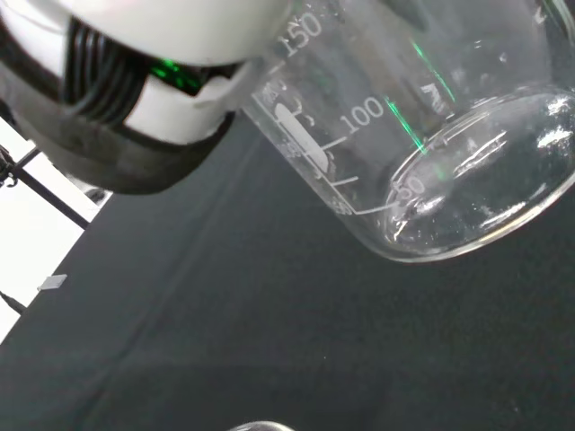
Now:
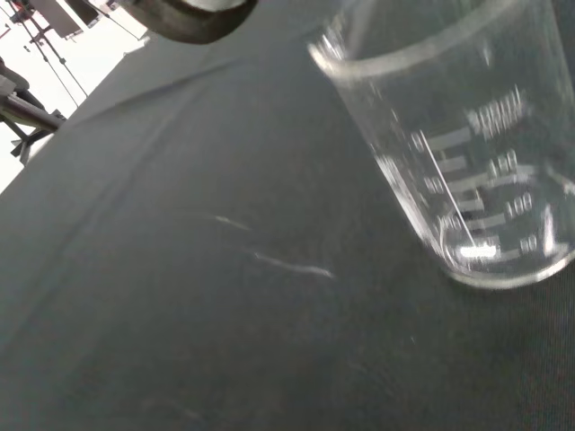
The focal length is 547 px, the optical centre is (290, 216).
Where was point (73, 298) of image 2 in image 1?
[215, 271]
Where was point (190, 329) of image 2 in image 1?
[331, 283]
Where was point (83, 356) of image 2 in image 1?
[239, 310]
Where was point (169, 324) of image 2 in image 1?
[311, 282]
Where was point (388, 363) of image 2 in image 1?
[505, 291]
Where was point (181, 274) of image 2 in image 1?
[312, 246]
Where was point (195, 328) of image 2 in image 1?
[335, 282]
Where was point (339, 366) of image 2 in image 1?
[465, 297]
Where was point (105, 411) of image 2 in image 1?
[272, 345]
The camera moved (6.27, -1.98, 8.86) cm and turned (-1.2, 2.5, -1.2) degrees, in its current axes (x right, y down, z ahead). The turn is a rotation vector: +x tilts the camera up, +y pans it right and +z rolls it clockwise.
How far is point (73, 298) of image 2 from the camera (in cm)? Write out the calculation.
Match in image 1: (215, 271)
Lens distortion: small
Corrected for the turn = (215, 271) rotated by (1.2, -2.5, 1.2) degrees = (190, 258)
Parallax in x = 190 - 73 = 117 px
Pixels from centre = 190 - 290 = -100 px
Depth = (focal length * move right - pixels from centre * move ahead) / parallax = (547 * 6.27 - (-100) * 8.86) / 117 = (3429.69 - (-886)) / 117 = 4315.69 / 117 = 36.9 cm
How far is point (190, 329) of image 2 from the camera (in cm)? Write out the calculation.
Match in image 1: (331, 283)
Lens distortion: small
Corrected for the turn = (331, 283) rotated by (1.2, -2.5, 1.2) degrees = (306, 272)
Parallax in x = 306 - 190 = 116 px
Pixels from centre = 306 - 290 = 16 px
Depth = (focal length * move right - pixels from centre * move ahead) / parallax = (547 * 6.27 - 16 * 8.86) / 116 = (3429.69 - 141.76) / 116 = 3287.93 / 116 = 28.3 cm
